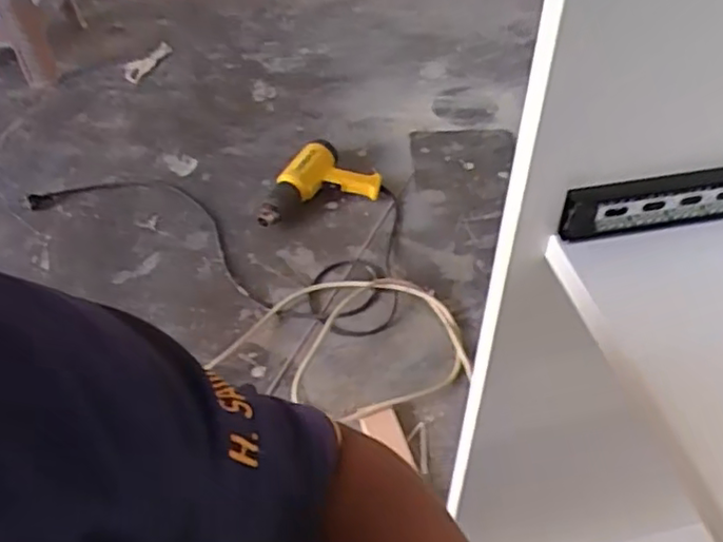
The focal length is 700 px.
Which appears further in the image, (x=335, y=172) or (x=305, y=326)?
(x=335, y=172)

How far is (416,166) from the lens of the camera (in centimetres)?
152.3

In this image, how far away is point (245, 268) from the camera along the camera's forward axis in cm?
130.1

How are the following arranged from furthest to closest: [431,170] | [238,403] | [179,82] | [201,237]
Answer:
1. [179,82]
2. [431,170]
3. [201,237]
4. [238,403]

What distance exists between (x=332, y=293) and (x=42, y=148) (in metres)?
0.859

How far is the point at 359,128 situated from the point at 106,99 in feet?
2.133

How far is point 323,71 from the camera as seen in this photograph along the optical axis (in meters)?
1.792

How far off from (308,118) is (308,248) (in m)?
0.408

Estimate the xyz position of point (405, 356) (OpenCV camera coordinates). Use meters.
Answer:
(0.072, 0.141, 1.147)

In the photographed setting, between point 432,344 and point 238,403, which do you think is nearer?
point 238,403

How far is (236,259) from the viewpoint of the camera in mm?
1317

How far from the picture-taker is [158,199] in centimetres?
146.1

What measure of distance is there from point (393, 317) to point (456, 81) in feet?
2.735

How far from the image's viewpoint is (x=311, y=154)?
1.430 m

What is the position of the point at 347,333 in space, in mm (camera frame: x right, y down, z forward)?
(-24, 107, 1190)

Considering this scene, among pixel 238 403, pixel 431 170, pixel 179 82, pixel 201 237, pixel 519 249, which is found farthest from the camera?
pixel 179 82

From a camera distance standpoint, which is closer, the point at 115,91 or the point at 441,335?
the point at 441,335

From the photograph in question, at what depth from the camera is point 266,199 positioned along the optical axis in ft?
4.496

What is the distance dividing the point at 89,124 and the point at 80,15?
77.4 centimetres

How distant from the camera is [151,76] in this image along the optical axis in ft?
5.826

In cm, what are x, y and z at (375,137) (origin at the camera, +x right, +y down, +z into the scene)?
(3.3, -30.7, 160.6)

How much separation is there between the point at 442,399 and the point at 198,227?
0.619 m

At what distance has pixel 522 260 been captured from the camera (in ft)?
1.482
